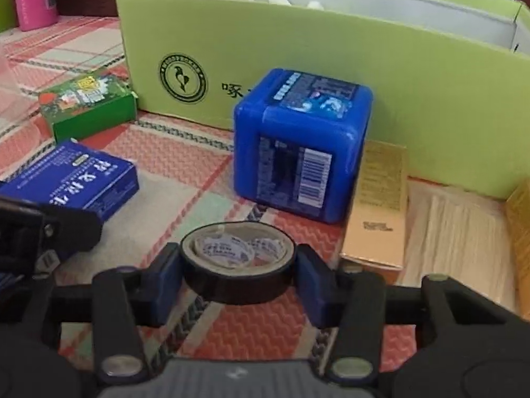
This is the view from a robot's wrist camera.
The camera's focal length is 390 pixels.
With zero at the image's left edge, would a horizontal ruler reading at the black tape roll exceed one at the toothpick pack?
no
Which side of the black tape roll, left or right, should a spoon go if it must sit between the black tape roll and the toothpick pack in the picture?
right
